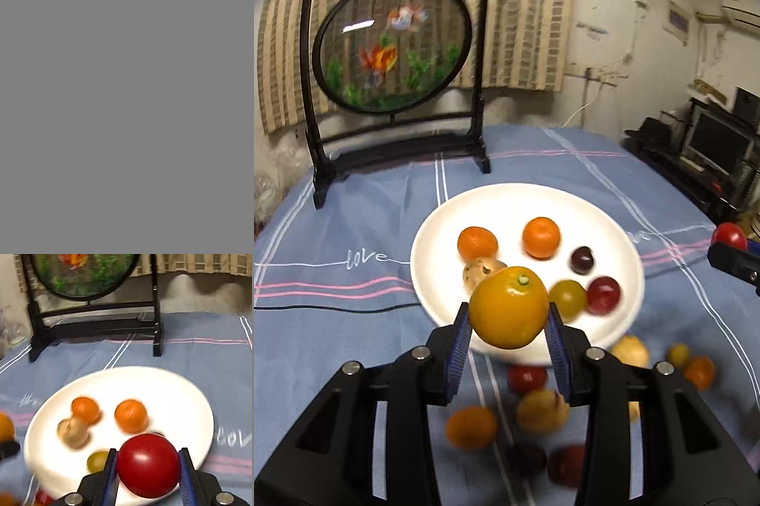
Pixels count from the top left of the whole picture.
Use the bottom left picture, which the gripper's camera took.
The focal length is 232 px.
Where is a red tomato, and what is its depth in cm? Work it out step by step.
Position in the image: (148, 465)
Edges: (115, 466), (180, 466)
Size in the image = 180 - 115 = 65 px
Physical size ≈ 3.0 cm
Depth = focal length × physical size / size in the image = 232 × 3.0 / 65 = 10.7 cm
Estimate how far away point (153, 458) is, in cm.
10.1
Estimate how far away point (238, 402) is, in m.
0.344
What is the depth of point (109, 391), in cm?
39.2
